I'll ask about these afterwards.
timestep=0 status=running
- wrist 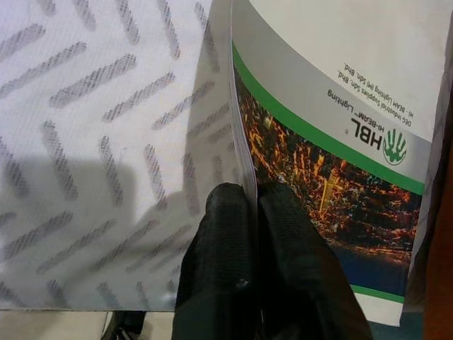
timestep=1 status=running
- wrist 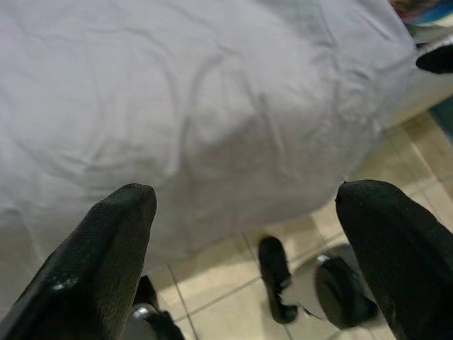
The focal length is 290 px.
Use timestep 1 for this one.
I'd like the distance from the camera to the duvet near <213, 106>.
About 9.4 in from the camera.
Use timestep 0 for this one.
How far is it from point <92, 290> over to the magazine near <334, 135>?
Straight line: 4.9 in.
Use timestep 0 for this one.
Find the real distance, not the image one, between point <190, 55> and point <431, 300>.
Somewhere around 7.5 in.
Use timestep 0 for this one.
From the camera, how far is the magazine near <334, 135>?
Estimated at 5.4 in.
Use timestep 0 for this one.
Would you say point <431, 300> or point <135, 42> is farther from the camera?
Point <431, 300> is farther.
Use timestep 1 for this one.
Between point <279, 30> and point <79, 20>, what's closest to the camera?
Point <79, 20> is in front.
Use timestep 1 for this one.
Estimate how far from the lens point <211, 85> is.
Roughly 9.3 in from the viewpoint.
